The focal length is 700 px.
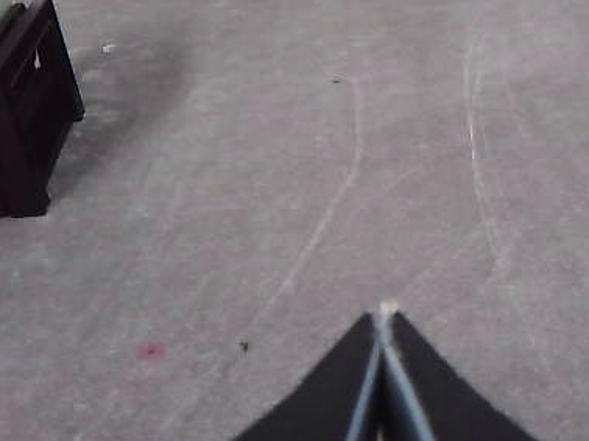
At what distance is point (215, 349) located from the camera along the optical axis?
0.29 metres

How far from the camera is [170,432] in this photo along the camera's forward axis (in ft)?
0.86

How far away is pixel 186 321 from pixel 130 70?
27.5 cm

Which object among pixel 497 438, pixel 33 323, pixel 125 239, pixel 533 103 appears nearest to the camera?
pixel 497 438

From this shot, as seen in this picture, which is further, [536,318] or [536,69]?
[536,69]

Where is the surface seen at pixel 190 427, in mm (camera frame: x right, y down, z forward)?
(-36, 74, 261)

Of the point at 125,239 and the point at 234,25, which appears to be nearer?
the point at 125,239

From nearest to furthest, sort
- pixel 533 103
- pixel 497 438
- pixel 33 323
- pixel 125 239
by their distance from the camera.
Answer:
pixel 497 438 → pixel 33 323 → pixel 125 239 → pixel 533 103

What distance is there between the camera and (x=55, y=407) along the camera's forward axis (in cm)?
27.6

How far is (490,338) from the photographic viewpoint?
0.28 meters

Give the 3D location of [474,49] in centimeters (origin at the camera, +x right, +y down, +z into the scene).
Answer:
(13.5, -13.0, 51.4)

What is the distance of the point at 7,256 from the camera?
1.164 ft

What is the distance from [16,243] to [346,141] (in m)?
0.18

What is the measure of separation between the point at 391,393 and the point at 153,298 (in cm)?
22.5

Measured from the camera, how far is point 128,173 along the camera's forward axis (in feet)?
1.34

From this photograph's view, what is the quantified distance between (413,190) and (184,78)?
0.21 m

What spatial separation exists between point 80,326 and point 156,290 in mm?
34

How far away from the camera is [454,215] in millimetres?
349

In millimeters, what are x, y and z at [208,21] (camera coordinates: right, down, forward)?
(-72, -168, 600)

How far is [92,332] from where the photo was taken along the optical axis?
1.003 ft

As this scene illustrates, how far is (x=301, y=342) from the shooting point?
28.9 centimetres

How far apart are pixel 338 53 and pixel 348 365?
44.8cm

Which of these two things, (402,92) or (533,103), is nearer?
(533,103)
